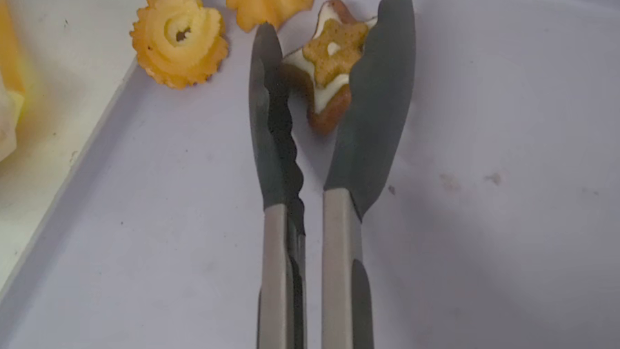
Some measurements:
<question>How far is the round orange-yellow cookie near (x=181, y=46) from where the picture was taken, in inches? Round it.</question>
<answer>Looks like 8 inches.</answer>
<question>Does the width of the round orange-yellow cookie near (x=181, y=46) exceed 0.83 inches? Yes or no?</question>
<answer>yes</answer>
